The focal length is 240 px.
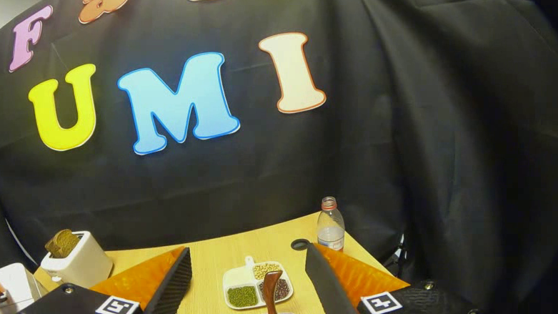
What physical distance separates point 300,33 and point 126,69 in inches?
23.13

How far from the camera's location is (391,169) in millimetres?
732

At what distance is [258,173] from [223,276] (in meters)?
0.36

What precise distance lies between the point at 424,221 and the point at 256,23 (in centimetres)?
92.6

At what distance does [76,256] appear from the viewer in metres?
0.34

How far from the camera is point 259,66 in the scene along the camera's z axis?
0.67m

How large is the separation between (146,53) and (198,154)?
0.41m

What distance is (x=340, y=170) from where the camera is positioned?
2.554 feet

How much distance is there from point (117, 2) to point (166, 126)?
0.59 m

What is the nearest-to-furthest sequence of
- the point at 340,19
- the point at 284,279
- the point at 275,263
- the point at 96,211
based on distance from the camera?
the point at 284,279 < the point at 275,263 < the point at 96,211 < the point at 340,19

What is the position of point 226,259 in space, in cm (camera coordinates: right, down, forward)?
(-13.4, 31.7, 55.7)

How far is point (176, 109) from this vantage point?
620mm

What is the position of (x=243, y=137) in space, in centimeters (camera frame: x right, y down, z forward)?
(-10.7, -6.6, 68.6)

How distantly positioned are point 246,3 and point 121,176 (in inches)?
30.79

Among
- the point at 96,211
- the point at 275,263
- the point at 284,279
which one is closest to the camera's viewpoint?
the point at 284,279

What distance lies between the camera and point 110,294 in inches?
2.47

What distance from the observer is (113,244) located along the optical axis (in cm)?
62.4

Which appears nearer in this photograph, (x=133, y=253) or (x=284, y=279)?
(x=284, y=279)

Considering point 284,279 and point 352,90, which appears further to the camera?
point 352,90

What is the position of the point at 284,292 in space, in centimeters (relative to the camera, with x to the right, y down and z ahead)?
(2.2, 32.1, 40.8)

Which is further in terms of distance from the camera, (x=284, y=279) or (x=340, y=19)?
(x=340, y=19)

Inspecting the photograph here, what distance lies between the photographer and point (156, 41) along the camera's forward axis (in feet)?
1.84

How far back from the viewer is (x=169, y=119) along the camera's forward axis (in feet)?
2.03
